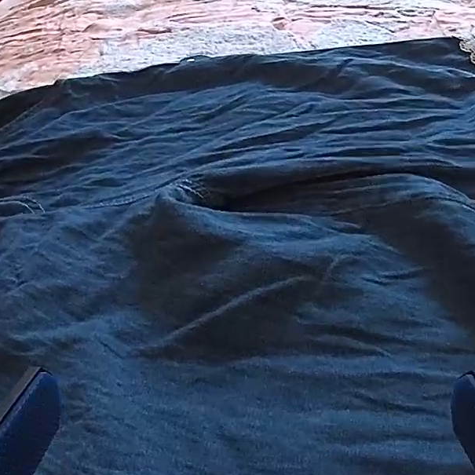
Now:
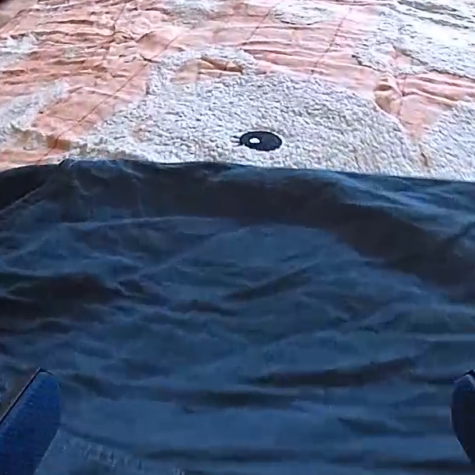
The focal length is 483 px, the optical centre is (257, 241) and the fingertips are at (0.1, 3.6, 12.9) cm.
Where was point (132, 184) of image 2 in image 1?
[111, 85]
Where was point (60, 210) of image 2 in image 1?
[59, 110]
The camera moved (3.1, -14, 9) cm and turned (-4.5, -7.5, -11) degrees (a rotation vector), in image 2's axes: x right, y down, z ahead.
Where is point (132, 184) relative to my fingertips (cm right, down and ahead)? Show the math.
Same point in image 1: (111, 85)
Lens distortion: too large to triangulate
Estimated depth ≈ 27.9 cm
Right of the camera ≈ -7.4 cm
Down from the camera ≈ -3.4 cm
Offset = (right, down, depth) − fingertips = (-7.4, -3.4, 27.9) − (0.1, 3.6, 12.9) = (-7.5, -7.0, 15.0) cm
Is that point where the fingertips would close? no
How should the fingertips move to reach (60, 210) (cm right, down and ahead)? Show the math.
Same point in image 1: (59, 110)
Lens distortion: too large to triangulate
Estimated depth ≈ 27.2 cm
Right of the camera ≈ -11.8 cm
Down from the camera ≈ -1.9 cm
Offset = (right, down, depth) − fingertips = (-11.8, -1.9, 27.2) − (0.1, 3.6, 12.9) = (-11.9, -5.5, 14.3) cm
Is that point where the fingertips would close? no
